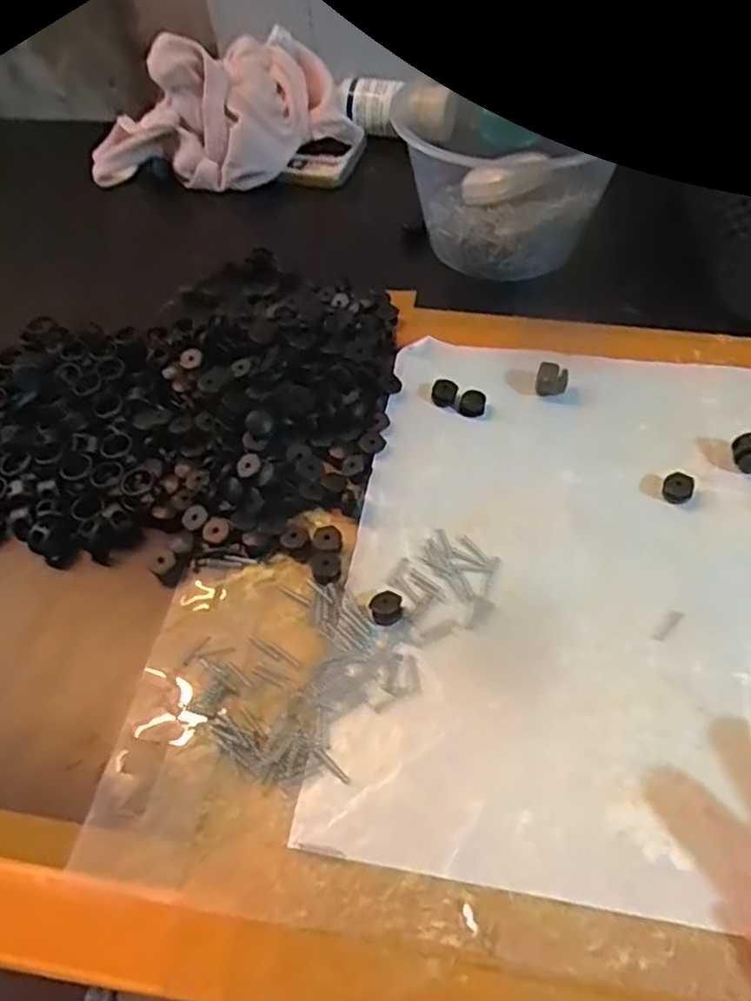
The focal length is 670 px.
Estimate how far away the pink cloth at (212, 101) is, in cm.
50.3
